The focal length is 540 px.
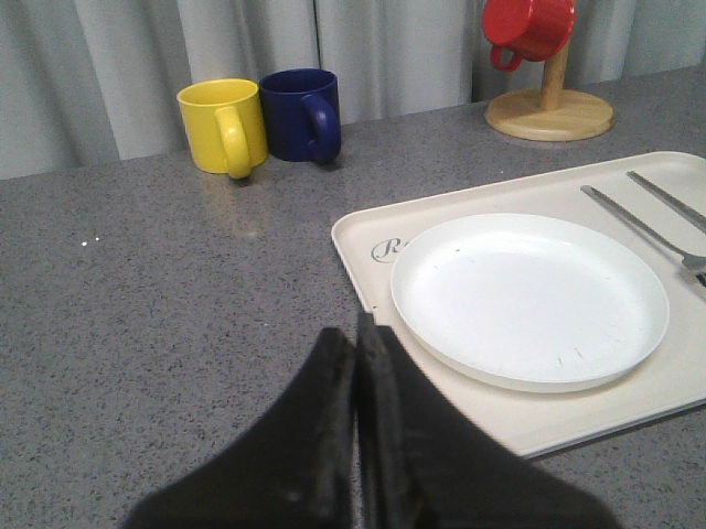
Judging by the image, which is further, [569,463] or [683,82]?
[683,82]

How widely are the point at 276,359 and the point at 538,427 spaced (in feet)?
0.554

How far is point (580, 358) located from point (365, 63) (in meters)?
0.480

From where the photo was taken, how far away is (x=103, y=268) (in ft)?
1.535

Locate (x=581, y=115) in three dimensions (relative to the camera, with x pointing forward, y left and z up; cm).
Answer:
(64.5, -27.0, 14.8)

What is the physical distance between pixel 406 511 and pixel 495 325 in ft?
1.066

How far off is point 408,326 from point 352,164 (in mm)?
282

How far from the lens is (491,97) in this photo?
753mm

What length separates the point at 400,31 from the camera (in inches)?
26.38

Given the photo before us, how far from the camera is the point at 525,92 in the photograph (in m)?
0.718

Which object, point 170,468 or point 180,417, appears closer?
point 170,468

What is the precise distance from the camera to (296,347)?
373 mm

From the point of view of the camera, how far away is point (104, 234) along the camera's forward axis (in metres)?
0.514

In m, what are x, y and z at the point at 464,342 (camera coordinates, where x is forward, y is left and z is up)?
(0.366, -0.075, -0.069)

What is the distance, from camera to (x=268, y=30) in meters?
0.643

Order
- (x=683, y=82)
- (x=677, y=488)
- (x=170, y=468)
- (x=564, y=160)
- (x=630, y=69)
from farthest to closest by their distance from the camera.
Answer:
(x=630, y=69)
(x=683, y=82)
(x=564, y=160)
(x=170, y=468)
(x=677, y=488)

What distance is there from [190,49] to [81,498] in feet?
1.597

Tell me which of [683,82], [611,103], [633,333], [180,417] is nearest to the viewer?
[180,417]

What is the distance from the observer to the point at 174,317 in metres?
0.407

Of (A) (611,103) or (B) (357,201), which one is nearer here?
(B) (357,201)

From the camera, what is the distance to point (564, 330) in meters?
0.368

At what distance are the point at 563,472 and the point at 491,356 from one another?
0.274 ft

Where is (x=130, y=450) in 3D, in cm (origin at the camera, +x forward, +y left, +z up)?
(31.5, 12.9, -12.2)
